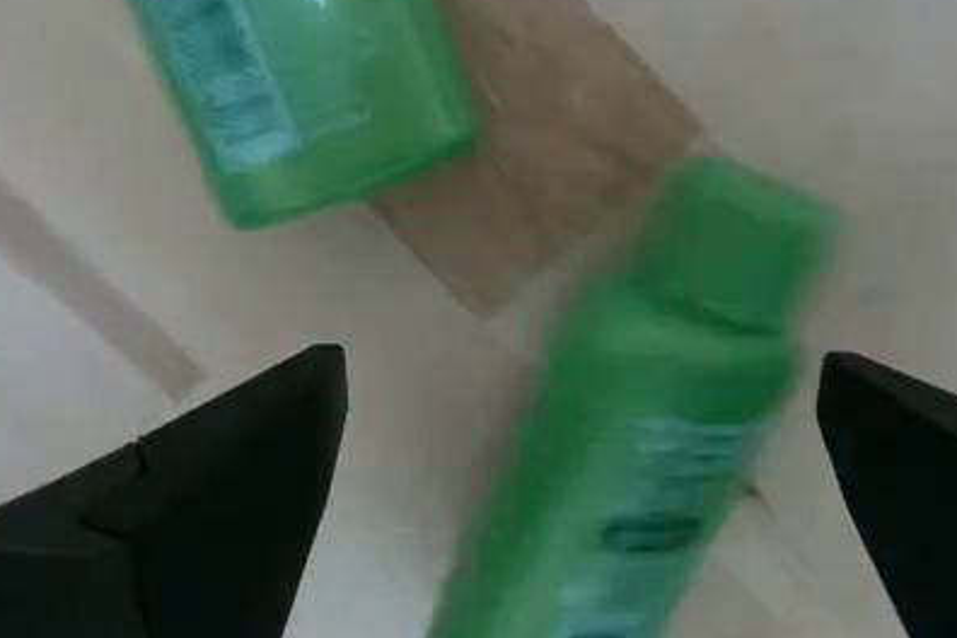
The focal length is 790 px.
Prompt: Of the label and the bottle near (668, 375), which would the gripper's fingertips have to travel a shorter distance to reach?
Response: bottle

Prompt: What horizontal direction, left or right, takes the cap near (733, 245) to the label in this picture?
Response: left

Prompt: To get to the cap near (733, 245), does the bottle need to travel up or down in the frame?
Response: up

